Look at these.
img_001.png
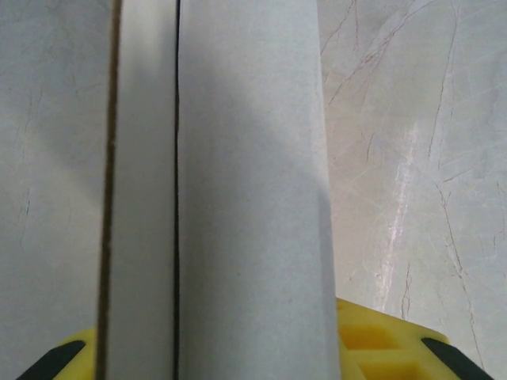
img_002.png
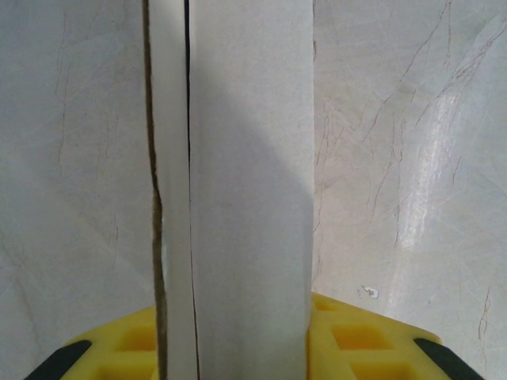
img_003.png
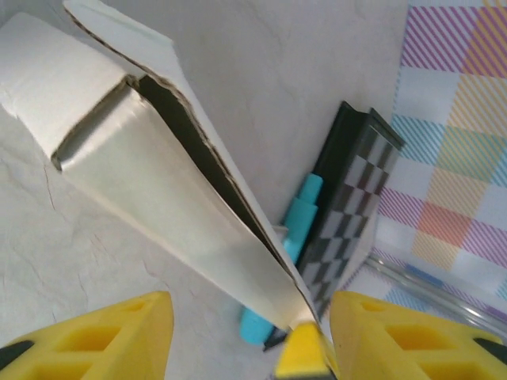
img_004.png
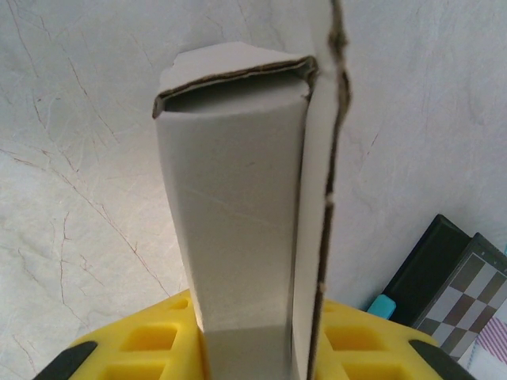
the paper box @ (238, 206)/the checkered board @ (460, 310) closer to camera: The paper box.
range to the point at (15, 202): 0.154 m.
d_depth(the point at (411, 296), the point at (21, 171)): 0.167 m.
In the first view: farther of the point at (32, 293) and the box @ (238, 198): The point at (32, 293).
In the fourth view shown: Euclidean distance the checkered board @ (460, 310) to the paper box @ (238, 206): 0.397 m.
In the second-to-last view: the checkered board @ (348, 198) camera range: 0.435 m.
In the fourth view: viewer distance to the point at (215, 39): 0.165 m.
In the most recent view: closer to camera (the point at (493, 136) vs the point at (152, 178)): The point at (152, 178).
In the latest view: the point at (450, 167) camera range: 0.302 m.
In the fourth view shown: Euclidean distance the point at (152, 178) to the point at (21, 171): 0.062 m.
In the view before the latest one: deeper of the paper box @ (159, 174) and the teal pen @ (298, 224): The teal pen.
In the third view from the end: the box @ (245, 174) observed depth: 0.063 m.
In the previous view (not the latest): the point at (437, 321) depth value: 0.070 m.
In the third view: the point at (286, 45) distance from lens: 0.290 m.
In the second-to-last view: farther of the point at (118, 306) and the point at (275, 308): The point at (275, 308).
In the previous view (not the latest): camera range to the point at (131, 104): 0.068 m.
